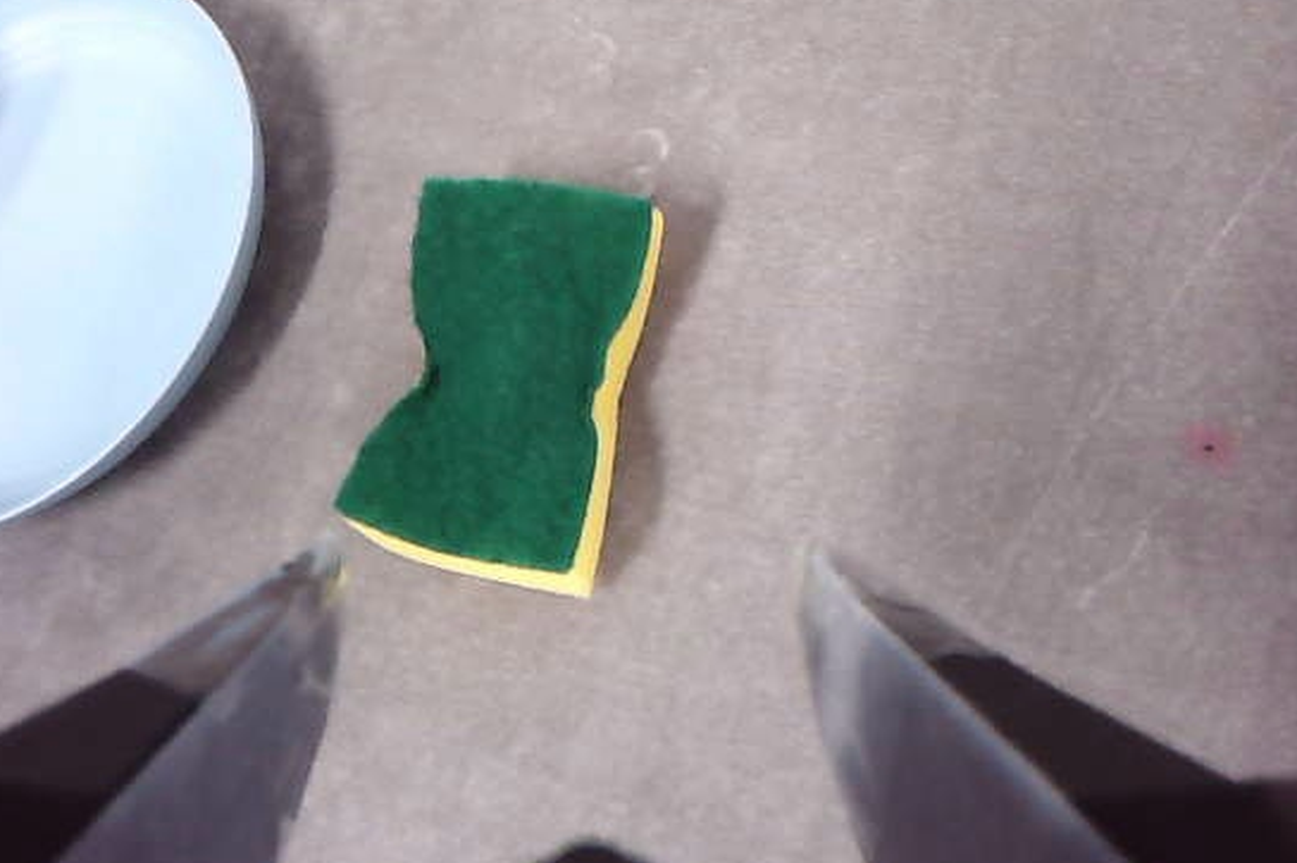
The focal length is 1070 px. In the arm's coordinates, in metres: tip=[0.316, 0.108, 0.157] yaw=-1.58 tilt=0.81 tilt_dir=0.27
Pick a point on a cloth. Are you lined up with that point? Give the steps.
Cloth: pixel (504, 377)
Going straight down, the gripper lands at: (736, 691)
Error right in the image ≈ -0.052 m
Error up in the image ≈ 0.075 m
Image right, in the arm's axes = (cos(yaw), sin(yaw)) = (cos(-1.58), sin(-1.58)) = (-0.009, -1.000)
Image up, in the arm's axes = (-sin(yaw), cos(yaw)) = (1.000, -0.009)
Move = error right × image right + error up × image up = -0.052 × (-0.009, -1.000) + 0.075 × (1.000, -0.009) = (0.075, 0.051) m
Target = tip + move = (0.316, 0.108) + (0.075, 0.051) = (0.391, 0.159) m
Length of the move = √(0.075² + 0.051²) = 0.091 m
Lined up (within 0.02 m)? 0.091 ≥ 0.02, so no
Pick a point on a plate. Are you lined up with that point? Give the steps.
Plate: pixel (29, 244)
Going straight down, the gripper lands at: (736, 691)
Error right in the image ≈ -0.235 m
Error up in the image ≈ 0.152 m
Image right, in the arm's axes = (cos(yaw), sin(yaw)) = (cos(-1.58), sin(-1.58)) = (-0.009, -1.000)
Image up, in the arm's axes = (-sin(yaw), cos(yaw)) = (1.000, -0.009)
Move = error right × image right + error up × image up = -0.235 × (-0.009, -1.000) + 0.152 × (1.000, -0.009) = (0.154, 0.234) m
Target = tip + move = (0.316, 0.108) + (0.154, 0.234) = (0.470, 0.342) m
Length of the move = √(0.154² + 0.234²) = 0.280 m
Lined up (within 0.02 m)? 0.280 ≥ 0.02, so no
